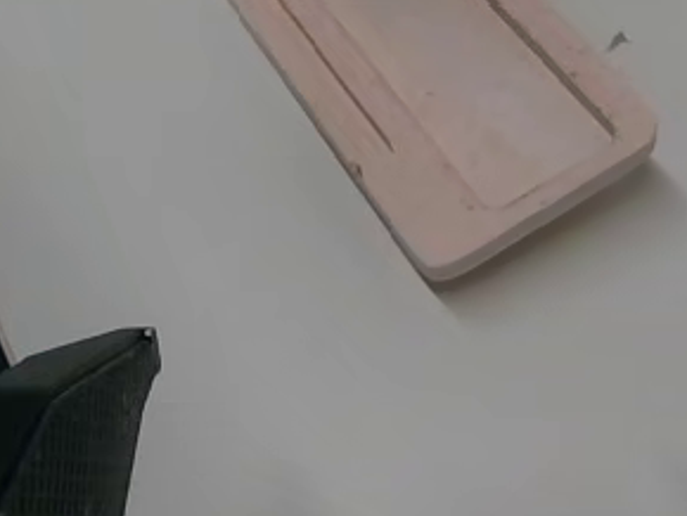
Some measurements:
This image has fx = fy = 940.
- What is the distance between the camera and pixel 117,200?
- Along the camera's viewing axis, pixel 117,200 is 22.2 centimeters out.
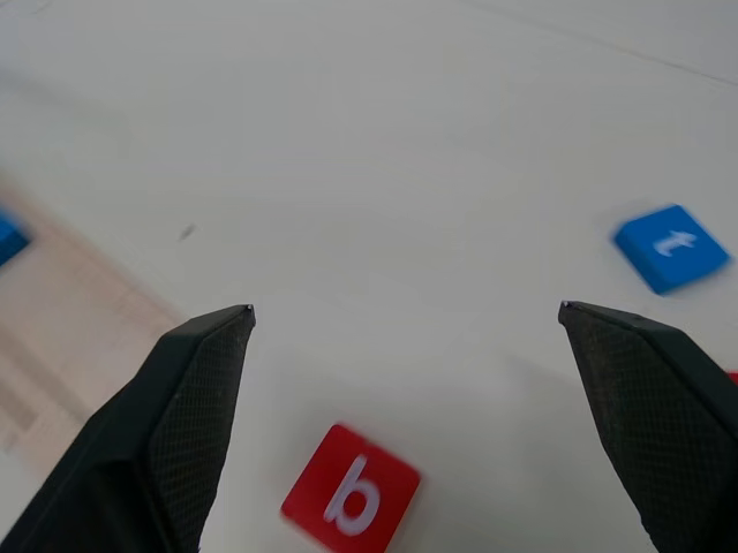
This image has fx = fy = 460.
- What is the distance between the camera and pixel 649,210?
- Along the camera's viewing axis, pixel 649,210 is 19.9 centimeters out.
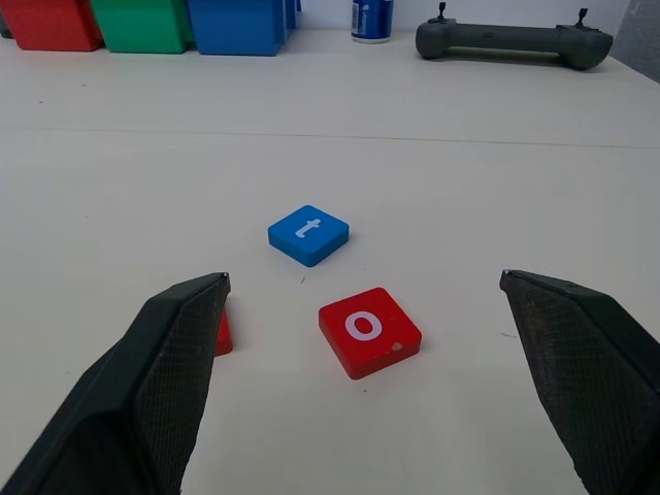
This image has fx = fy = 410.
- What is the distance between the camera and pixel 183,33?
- Along the camera's viewing axis, pixel 183,33 is 51.5 centimeters out.
